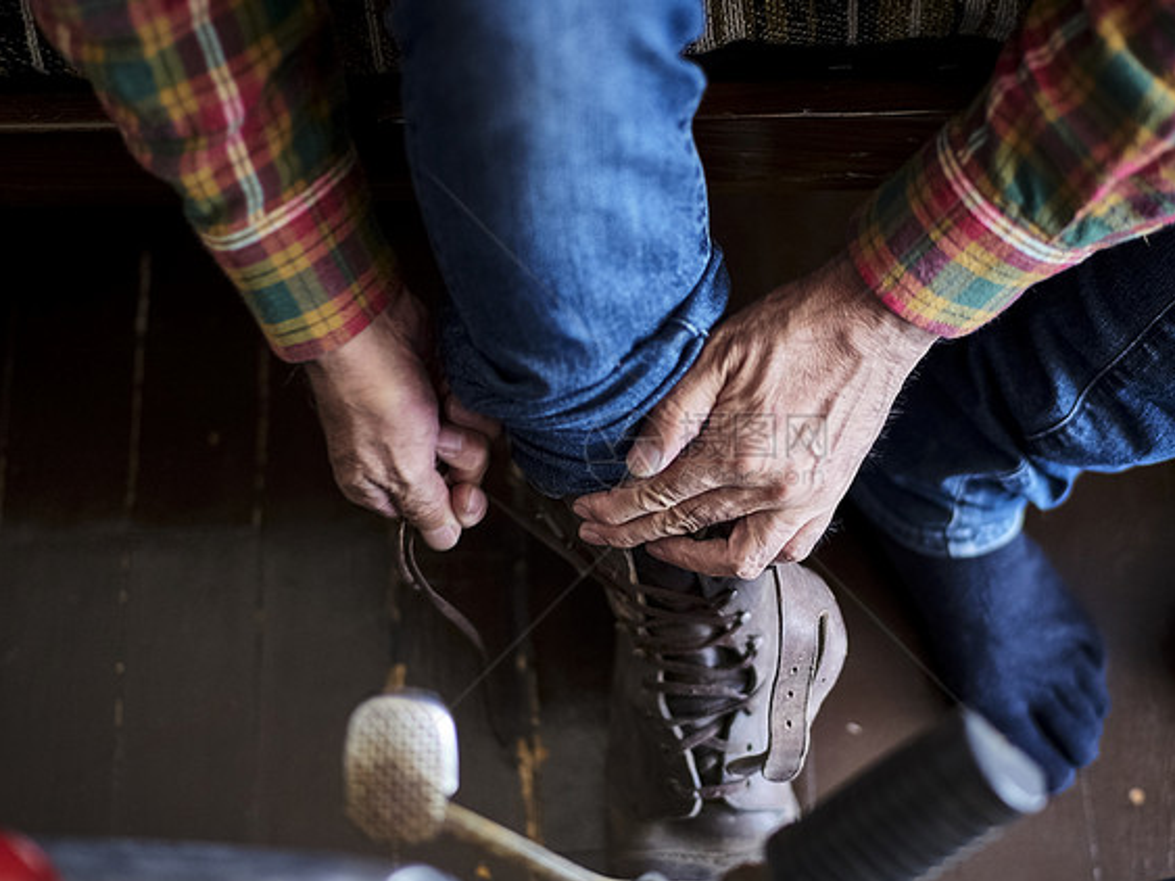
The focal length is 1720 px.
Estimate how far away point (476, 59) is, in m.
0.733
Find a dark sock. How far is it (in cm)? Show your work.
Position in the image: (1013, 648)
Endpoints: (883, 537), (1094, 754)
Size in the image = √((1094 - 883)² + (754 - 537)²) = 303 px
Real size ≈ 18.9 cm
Depth = focal length · real size / size in the image = 1720 · 18.9 / 303 = 107.3 cm
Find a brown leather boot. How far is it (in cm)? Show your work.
Position in the image: (706, 704)
Endpoints: (698, 575), (710, 875)
Size in the image = √((710 - 698)² + (875 - 575)²) = 300 px
Real size ≈ 16.8 cm
Depth = focal length · real size / size in the image = 1720 · 16.8 / 300 = 96.3 cm
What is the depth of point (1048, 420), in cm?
93.4
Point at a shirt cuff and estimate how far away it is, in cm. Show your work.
Position in the image: (948, 245)
Endpoints: (862, 207), (1032, 284)
Size in the image = √((1032 - 862)² + (284 - 207)²) = 187 px
Real size ≈ 8.7 cm
Depth = focal length · real size / size in the image = 1720 · 8.7 / 187 = 80.0 cm
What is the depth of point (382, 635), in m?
1.061
